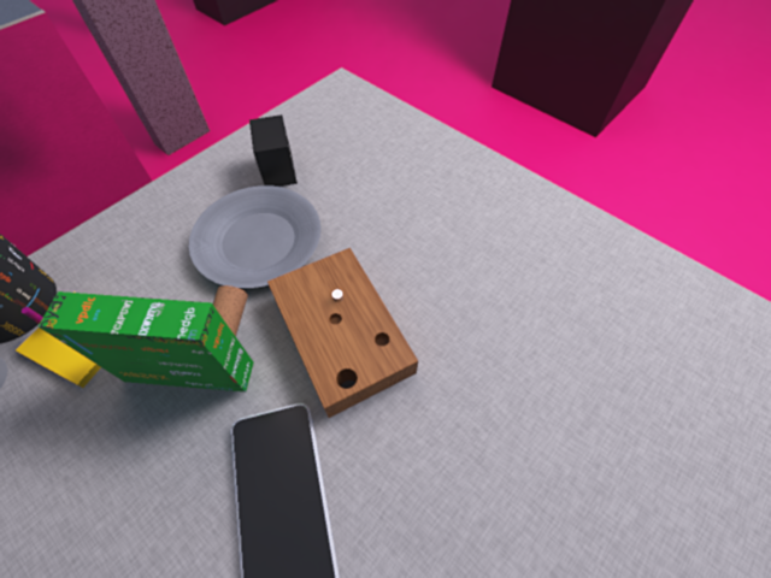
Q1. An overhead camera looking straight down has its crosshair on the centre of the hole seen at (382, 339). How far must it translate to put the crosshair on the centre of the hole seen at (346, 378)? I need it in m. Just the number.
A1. 0.049

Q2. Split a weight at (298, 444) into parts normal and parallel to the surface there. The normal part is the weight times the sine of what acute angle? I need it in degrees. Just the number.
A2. 90

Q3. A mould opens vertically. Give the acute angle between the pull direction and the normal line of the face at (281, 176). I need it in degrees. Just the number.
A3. 90

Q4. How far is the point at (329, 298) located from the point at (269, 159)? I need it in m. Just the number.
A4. 0.202

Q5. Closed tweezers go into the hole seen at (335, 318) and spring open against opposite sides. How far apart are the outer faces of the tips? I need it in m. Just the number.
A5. 0.013

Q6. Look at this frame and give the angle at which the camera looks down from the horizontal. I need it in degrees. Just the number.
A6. 58

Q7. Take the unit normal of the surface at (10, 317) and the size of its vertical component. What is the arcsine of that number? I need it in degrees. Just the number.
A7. 2

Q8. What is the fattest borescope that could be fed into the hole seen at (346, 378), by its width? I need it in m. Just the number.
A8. 0.019

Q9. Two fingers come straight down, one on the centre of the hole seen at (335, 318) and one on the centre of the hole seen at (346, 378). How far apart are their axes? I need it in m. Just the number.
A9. 0.061

